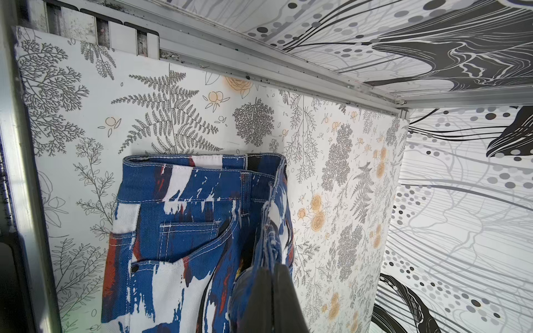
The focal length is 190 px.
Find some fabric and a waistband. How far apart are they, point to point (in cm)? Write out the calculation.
Fabric: at (198, 215), depth: about 23.6 cm
Waistband: at (161, 178), depth: about 20.4 cm
Offset in the image plane: about 5.4 cm
Depth offset = 23.6 - 20.4 = 3.2 cm
Total distance = sqrt(offset in the image plane^2 + depth offset^2) = sqrt(5.4^2 + 3.2^2) = 6.3 cm
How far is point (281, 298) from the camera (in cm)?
7.0
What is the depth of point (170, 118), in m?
0.20
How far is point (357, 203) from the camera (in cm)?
45.4
